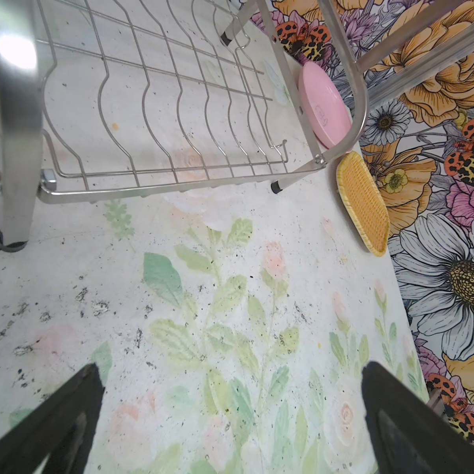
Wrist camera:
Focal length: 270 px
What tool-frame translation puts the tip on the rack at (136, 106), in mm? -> 93 millimeters left, 70 millimeters up, 228 millimeters forward
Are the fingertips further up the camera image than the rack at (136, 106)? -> no
